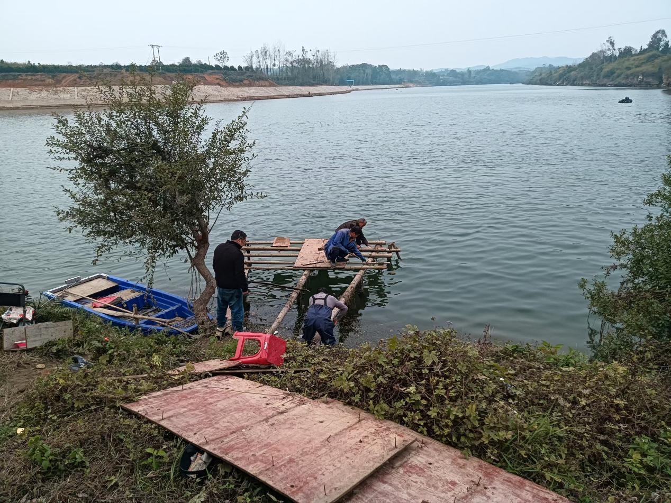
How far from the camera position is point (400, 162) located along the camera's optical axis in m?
32.7

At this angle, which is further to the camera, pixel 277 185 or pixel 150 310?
pixel 277 185

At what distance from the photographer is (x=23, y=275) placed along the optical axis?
15.7 m

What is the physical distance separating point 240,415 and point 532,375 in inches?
160

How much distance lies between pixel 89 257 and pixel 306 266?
29.8ft

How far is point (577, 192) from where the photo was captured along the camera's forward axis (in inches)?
891

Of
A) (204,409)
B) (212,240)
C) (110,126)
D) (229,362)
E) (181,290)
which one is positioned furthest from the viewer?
(212,240)

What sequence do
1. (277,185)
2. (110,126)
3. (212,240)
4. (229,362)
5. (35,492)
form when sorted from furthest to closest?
(277,185), (212,240), (110,126), (229,362), (35,492)

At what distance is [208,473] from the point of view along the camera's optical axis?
14.8 ft

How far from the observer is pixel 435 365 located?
5.62m

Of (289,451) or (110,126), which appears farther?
(110,126)

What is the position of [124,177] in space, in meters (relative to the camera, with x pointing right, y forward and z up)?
(-4.67, 10.30, 1.62)

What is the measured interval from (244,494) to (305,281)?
9516mm

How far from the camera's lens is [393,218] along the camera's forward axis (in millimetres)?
20375

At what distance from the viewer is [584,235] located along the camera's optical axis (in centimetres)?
1708

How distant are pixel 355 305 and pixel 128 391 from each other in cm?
777

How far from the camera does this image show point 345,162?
33781 mm

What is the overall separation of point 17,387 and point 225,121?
51.2 meters

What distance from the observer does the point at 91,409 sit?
5.66 metres

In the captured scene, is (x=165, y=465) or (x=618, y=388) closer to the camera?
(x=165, y=465)

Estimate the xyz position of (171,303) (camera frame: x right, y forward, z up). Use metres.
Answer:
(-4.17, 11.84, -1.33)

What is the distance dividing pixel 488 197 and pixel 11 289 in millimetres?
19519

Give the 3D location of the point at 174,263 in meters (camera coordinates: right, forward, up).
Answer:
(-5.75, 16.72, -0.44)
